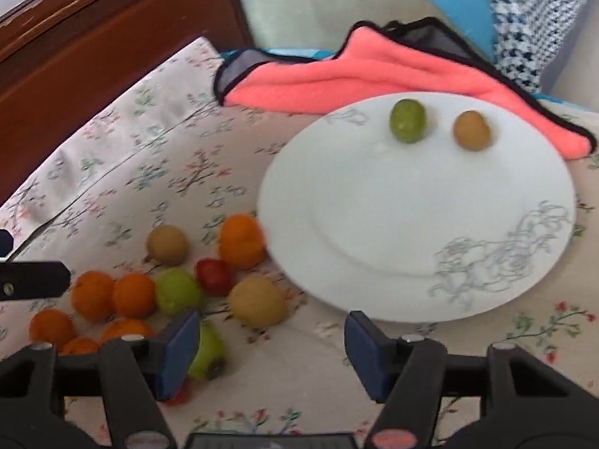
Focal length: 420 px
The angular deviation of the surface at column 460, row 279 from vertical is 72 degrees.
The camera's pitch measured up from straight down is 45 degrees.
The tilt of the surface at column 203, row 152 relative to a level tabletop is 0 degrees.
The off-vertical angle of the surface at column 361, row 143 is 80 degrees.
